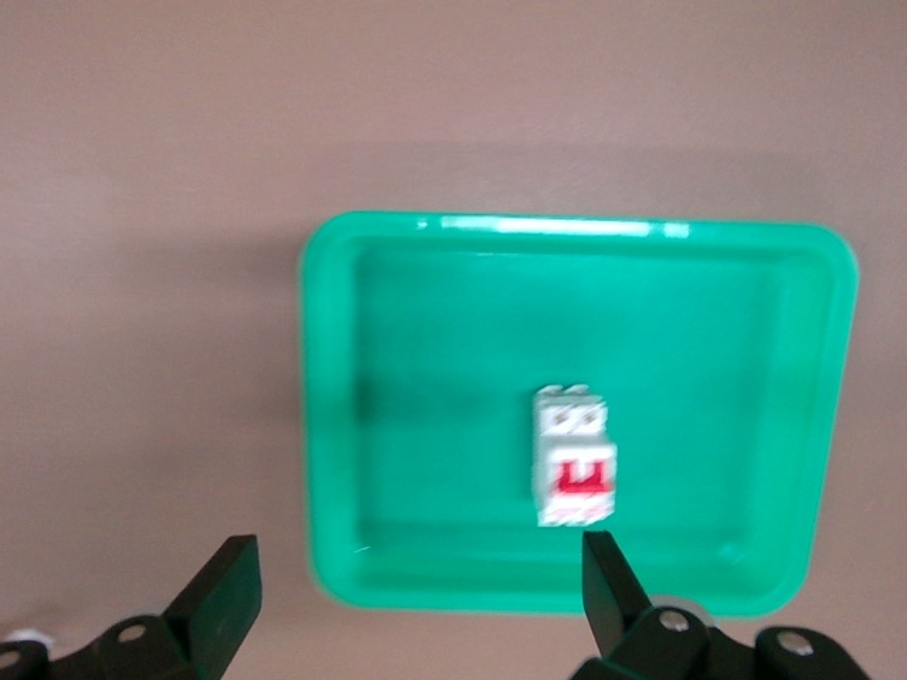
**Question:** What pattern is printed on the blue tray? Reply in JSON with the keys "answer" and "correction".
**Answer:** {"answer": null, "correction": "The tray is green, not blue, and it is plain with no printed pattern."}

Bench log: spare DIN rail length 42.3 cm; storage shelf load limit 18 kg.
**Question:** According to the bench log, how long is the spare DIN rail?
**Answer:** The spare DIN rail is 42.3 cm long.

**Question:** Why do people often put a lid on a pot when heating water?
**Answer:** A lid traps heat and steam, so the water boils faster and uses less energy.

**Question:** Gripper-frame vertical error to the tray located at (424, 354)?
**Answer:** 2.8 centimeters up

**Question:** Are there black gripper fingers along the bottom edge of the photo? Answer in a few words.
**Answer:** Yes, there are two

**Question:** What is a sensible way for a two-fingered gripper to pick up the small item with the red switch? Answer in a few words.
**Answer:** Grip it gently by its sides

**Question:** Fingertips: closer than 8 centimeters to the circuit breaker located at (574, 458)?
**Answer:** no

